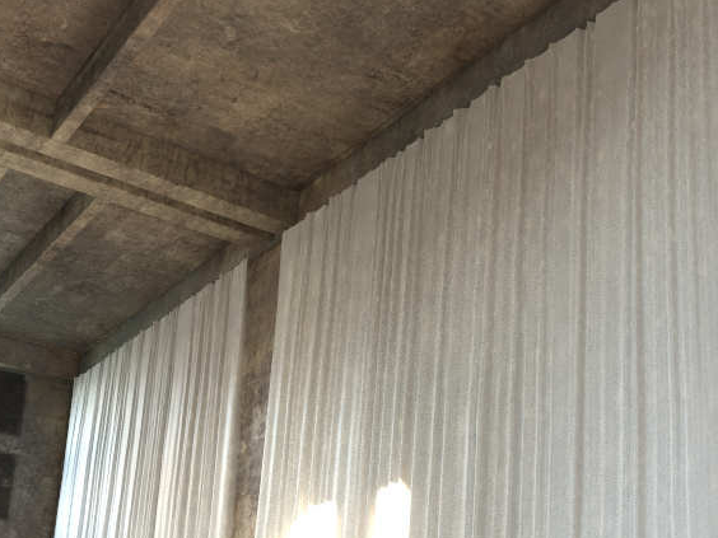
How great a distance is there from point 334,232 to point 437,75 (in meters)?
2.43

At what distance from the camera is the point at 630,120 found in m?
10.7

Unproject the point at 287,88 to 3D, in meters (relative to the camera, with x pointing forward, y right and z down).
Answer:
(14.37, -0.88, -2.16)

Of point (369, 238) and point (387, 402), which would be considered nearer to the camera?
point (387, 402)

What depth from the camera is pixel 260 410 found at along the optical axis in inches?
624

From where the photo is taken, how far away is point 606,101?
1107cm

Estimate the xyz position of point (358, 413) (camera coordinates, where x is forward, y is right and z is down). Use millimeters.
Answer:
(13218, -8, 1706)

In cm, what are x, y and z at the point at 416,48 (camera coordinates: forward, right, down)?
(1348, 66, -246)

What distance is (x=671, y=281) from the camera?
31.3 feet

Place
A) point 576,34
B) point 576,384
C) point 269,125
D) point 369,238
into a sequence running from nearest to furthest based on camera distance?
point 576,384
point 576,34
point 369,238
point 269,125

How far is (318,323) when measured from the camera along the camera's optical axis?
1472 cm

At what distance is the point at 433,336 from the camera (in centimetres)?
1238

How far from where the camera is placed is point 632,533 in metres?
9.00

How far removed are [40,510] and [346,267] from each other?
11388 mm

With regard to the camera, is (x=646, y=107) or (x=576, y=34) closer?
(x=646, y=107)

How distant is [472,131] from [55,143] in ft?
18.0

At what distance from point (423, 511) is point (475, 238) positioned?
9.78 feet

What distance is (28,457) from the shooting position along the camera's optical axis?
22.8 metres

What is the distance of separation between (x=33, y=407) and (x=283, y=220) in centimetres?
952

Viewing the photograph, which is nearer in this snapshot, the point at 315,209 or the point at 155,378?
the point at 315,209

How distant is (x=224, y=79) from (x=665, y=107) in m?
5.95

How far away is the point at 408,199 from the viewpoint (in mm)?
13667

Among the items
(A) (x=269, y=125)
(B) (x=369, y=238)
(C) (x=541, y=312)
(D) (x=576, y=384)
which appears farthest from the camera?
(A) (x=269, y=125)
